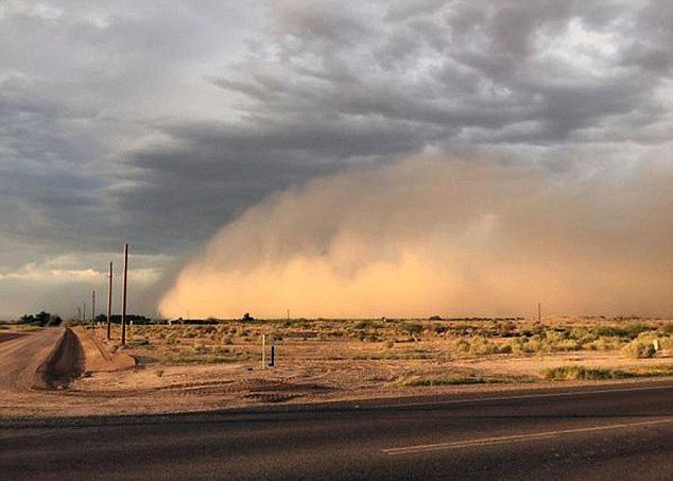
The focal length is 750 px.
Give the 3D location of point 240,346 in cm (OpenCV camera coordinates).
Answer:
(-757, 836, 5906)

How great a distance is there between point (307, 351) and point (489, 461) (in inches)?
1649

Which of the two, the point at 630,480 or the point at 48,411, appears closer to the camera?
the point at 630,480

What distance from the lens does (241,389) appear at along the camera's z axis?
23.8m

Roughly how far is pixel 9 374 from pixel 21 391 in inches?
387

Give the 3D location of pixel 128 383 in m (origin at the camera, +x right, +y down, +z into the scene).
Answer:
(-7.73, 5.34, 27.92)

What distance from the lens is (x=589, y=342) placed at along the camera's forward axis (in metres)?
58.8

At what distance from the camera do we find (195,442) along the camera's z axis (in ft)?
40.3

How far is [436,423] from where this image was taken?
561 inches

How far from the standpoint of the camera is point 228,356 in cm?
4359

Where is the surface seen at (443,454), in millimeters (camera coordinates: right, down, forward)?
(1539, 3094, 10820)

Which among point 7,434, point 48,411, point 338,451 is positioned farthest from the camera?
point 48,411

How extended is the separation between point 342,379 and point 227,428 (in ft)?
45.3

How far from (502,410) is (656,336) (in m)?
46.5

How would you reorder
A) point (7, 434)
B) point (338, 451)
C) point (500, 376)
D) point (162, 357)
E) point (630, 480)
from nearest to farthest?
point (630, 480) < point (338, 451) < point (7, 434) < point (500, 376) < point (162, 357)

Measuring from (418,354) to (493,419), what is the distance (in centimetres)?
3253

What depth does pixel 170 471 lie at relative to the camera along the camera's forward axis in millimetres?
9789

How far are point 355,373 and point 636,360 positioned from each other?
17.1 meters

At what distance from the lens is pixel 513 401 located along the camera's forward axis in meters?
18.3

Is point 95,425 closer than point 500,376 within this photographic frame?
Yes

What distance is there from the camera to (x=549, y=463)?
1023 centimetres

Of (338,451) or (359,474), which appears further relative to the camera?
(338,451)

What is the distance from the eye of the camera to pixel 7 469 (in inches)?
394
